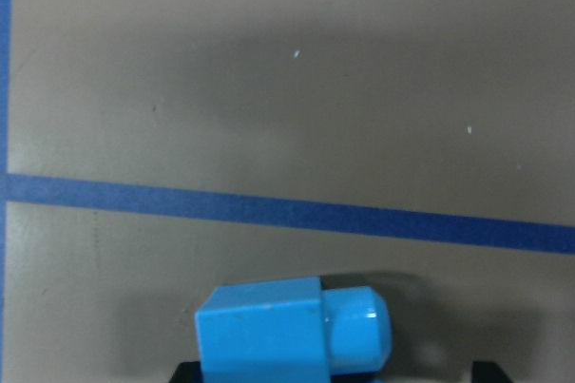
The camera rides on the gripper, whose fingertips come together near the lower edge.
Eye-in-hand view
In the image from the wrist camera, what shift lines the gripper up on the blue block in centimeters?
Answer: left: 2 cm; up: 2 cm
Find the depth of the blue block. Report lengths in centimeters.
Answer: 13 cm
